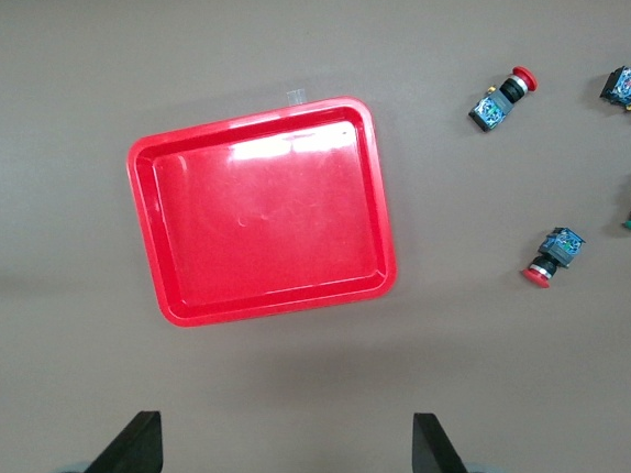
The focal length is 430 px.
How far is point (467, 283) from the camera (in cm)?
58.5
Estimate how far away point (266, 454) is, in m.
0.643
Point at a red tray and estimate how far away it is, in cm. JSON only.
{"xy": [262, 209], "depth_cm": 58.7}
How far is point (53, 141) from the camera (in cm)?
59.5
